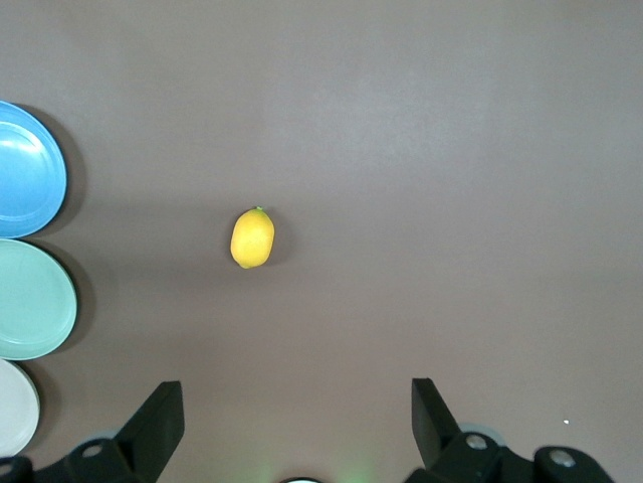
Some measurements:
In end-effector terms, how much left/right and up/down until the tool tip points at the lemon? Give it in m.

Left 0.084 m, up 0.028 m

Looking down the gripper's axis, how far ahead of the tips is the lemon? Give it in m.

Roughly 0.390 m

